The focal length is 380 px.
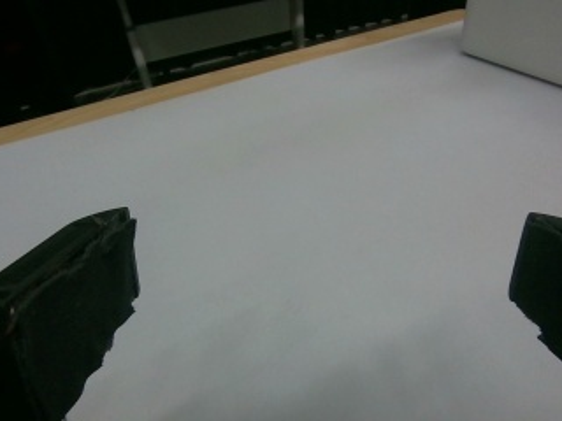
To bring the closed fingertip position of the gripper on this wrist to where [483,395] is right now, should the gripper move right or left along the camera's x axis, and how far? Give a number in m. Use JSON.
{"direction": "right", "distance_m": 0.074}

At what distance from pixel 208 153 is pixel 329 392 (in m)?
0.217

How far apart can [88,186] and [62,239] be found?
0.249 m

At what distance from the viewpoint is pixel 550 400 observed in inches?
6.12

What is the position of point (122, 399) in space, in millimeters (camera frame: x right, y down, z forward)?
(-71, 84, 170)

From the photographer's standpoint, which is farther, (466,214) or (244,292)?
(466,214)

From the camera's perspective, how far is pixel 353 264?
0.718 feet

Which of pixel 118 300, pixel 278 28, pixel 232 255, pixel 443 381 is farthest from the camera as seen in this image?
pixel 278 28

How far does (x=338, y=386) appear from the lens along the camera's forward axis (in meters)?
0.167

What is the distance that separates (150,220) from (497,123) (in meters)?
0.294

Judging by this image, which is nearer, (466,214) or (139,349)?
(139,349)

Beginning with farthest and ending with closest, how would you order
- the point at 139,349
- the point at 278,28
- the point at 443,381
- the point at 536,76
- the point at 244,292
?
the point at 278,28
the point at 536,76
the point at 244,292
the point at 139,349
the point at 443,381

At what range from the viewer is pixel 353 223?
0.800ft

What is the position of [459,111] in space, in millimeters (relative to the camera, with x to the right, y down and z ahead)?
(164, -91, 346)

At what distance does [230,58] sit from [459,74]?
1949mm

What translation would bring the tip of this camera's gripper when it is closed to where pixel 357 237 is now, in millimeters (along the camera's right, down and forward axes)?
(35, 9, 121)

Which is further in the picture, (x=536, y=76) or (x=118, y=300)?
(x=536, y=76)

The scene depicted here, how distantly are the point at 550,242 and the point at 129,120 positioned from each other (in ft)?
1.246

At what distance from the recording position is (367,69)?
1.424 ft

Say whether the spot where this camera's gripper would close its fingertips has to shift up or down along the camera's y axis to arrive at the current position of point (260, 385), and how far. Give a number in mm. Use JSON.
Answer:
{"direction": "down", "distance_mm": 71}

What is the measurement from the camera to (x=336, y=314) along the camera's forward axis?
0.195m

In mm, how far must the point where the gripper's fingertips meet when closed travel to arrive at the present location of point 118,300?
57

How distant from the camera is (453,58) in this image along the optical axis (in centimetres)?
43.9

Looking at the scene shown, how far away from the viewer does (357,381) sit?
16.8 cm

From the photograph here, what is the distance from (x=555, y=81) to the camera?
0.367m

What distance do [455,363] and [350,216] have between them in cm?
10.8

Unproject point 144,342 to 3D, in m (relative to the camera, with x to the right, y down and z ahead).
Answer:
(-0.068, 0.066, 0.190)
